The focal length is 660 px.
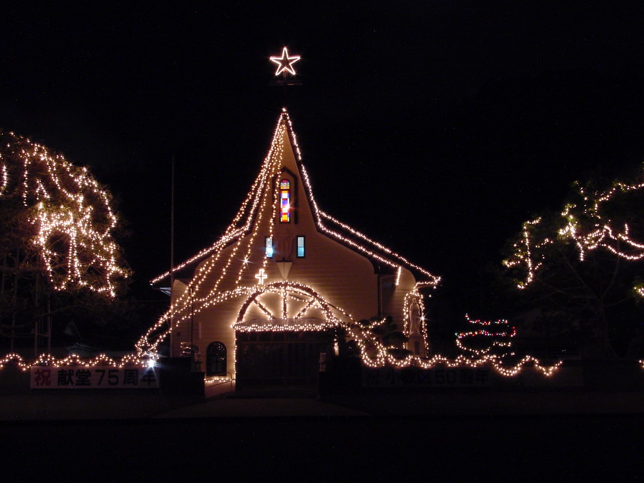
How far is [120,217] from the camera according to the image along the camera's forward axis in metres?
20.2

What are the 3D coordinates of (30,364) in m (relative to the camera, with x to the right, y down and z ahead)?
(-8.57, 3.60, 19.36)

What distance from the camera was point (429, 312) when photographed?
4344cm

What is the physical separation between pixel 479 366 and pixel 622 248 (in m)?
6.31

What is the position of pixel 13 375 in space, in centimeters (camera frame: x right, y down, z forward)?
(-891, 386, 1905)

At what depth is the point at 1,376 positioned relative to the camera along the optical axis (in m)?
19.0

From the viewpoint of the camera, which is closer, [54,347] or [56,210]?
[56,210]

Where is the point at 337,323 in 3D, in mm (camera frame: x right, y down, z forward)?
(545, 2829, 22641)

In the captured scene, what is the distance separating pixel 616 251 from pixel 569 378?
176 inches

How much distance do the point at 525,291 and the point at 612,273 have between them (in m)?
2.94

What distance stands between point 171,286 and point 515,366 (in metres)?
11.0

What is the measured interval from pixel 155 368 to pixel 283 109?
1181 cm

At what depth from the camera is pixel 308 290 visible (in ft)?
80.2

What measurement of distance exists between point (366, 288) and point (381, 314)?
3.66 feet

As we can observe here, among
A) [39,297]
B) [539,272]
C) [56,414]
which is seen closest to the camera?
[56,414]

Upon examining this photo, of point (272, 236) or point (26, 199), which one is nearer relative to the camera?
point (26, 199)

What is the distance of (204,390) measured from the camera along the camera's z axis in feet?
62.7

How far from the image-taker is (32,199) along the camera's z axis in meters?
17.8

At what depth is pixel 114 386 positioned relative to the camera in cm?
1911

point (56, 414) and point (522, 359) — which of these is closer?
point (56, 414)

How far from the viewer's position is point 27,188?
57.5 ft

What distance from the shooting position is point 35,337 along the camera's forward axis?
19.4m

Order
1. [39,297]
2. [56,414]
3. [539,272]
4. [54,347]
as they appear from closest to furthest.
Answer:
1. [56,414]
2. [39,297]
3. [539,272]
4. [54,347]
